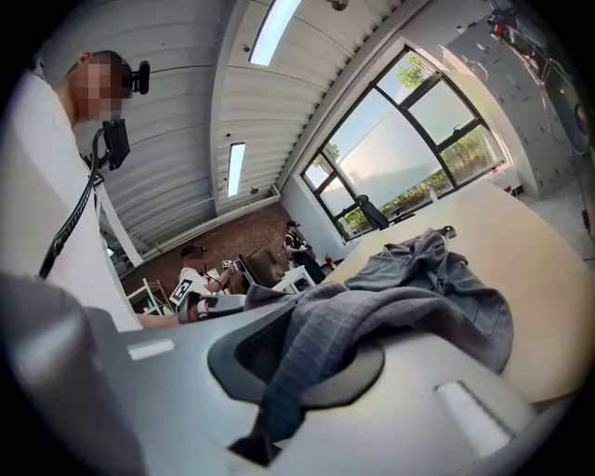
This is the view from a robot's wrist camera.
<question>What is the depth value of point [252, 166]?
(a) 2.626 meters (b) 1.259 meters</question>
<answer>a</answer>
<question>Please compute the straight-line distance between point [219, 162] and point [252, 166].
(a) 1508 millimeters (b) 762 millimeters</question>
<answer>b</answer>
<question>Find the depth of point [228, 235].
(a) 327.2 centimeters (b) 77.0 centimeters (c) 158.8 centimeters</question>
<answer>a</answer>
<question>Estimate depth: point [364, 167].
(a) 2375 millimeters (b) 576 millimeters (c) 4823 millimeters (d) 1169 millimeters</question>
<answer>a</answer>
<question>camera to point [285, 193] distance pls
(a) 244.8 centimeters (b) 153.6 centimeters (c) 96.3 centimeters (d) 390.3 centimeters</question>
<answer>d</answer>
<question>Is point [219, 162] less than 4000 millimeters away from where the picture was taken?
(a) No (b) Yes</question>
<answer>b</answer>
